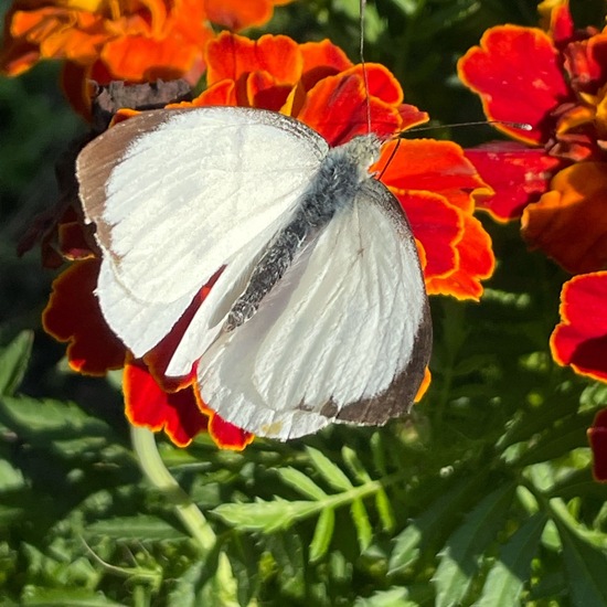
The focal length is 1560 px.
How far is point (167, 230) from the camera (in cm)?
17.8
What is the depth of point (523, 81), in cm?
19.6
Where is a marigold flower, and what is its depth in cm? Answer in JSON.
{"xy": [339, 121], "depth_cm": 19.3}
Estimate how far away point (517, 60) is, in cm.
19.6
